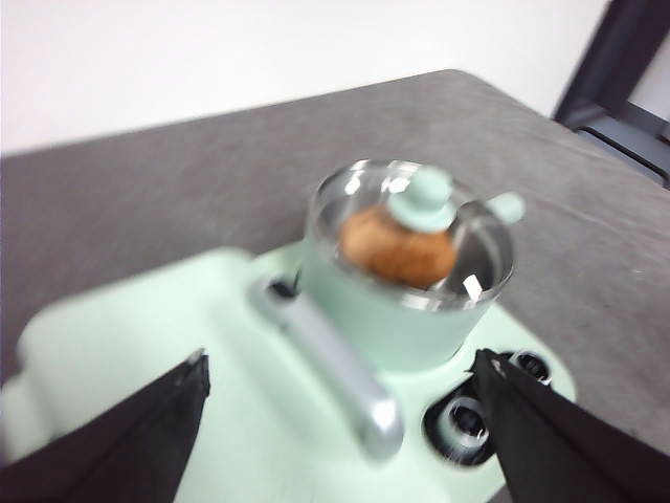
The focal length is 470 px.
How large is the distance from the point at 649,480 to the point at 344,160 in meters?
0.618

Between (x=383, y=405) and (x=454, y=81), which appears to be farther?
(x=454, y=81)

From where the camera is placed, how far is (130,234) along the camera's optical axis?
0.483 meters

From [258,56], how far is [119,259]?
36.5 cm

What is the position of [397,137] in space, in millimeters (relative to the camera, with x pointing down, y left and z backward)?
(-178, -85, -741)

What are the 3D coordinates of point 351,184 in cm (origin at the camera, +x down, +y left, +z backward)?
(-5.5, -0.7, -39.1)

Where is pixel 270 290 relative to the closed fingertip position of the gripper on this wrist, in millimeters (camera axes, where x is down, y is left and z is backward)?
(-5, 48, -184)

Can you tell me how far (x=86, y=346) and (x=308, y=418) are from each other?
0.144 meters

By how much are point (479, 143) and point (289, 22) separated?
35.3cm

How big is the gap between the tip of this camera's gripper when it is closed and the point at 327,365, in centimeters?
16.1

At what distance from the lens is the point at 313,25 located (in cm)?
70.1

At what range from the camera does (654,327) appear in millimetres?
553

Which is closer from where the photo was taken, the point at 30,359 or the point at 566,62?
the point at 30,359

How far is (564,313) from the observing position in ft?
1.766

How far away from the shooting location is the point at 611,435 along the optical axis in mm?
80

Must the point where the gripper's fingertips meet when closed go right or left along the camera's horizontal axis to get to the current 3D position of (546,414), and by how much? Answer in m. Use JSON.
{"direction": "right", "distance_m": 0.036}

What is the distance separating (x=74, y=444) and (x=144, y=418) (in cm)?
1.2

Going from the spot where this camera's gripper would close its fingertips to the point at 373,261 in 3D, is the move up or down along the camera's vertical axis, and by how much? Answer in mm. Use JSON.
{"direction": "up", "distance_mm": 23}

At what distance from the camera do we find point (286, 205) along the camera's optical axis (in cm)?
56.7

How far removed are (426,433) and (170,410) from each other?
0.872 ft

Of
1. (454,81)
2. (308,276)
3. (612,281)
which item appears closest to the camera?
(308,276)

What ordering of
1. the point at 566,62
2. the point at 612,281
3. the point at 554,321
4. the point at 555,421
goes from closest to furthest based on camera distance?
the point at 555,421 → the point at 554,321 → the point at 612,281 → the point at 566,62

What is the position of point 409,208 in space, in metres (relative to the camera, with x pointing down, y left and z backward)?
(-0.031, -0.048, -0.337)

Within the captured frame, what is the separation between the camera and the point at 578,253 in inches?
24.67

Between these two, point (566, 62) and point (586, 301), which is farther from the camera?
point (566, 62)

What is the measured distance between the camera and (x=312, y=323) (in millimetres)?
295

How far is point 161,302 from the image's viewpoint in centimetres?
33.0
